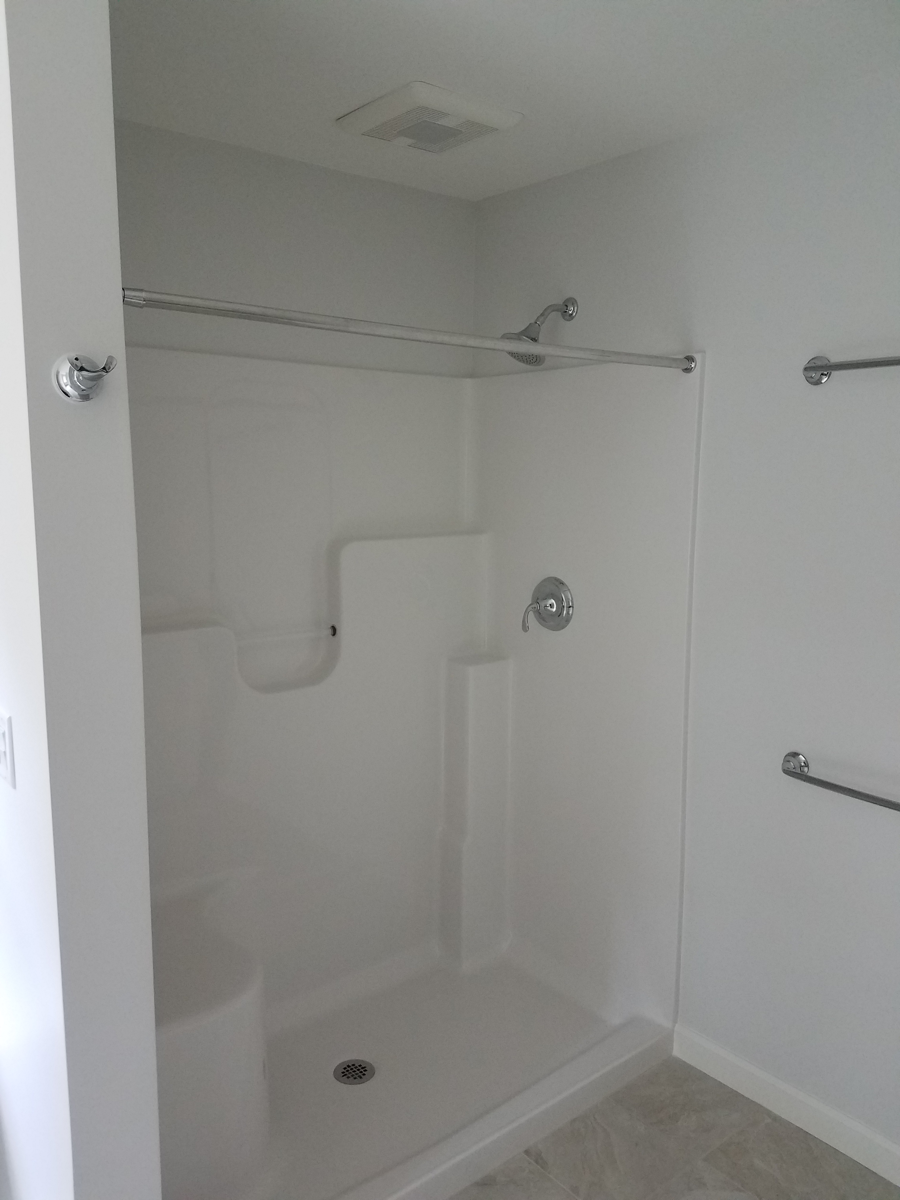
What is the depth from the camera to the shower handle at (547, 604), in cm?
266.6
